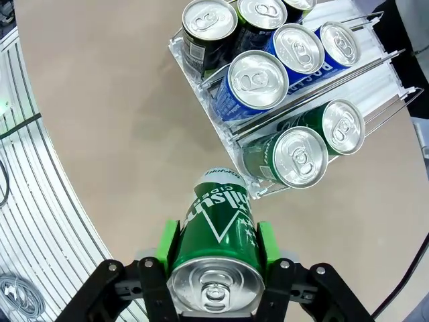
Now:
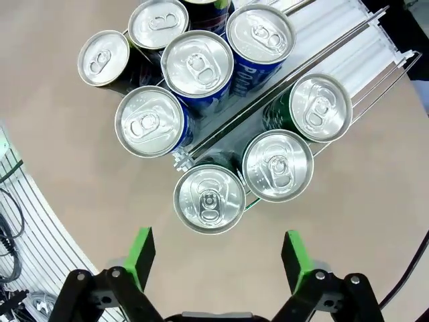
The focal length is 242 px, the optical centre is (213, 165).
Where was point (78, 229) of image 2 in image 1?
[92, 198]
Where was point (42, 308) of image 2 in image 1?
[10, 293]
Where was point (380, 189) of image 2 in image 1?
[379, 196]
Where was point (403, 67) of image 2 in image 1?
[405, 100]
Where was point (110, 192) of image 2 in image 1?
[142, 162]
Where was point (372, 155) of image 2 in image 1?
[375, 165]
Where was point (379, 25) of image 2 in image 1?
[391, 63]
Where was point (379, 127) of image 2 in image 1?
[382, 144]
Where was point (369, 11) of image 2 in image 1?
[384, 50]
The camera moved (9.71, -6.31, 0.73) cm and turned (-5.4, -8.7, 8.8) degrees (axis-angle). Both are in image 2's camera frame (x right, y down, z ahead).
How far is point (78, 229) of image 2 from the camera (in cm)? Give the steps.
In image 1: (92, 198)
Lens distortion: too large to triangulate
Depth ≈ 33.0 cm
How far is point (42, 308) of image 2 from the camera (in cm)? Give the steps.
In image 1: (10, 293)
Lens distortion: too large to triangulate
Depth ≈ 49.9 cm
